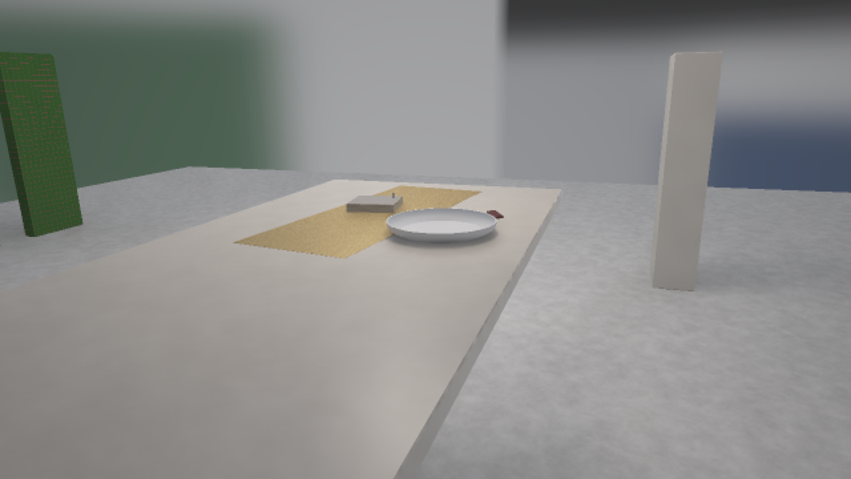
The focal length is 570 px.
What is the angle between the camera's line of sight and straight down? around 75°
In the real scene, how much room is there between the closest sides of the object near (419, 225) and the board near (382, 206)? around 9.6 cm
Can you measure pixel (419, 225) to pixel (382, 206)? around 16.0 cm
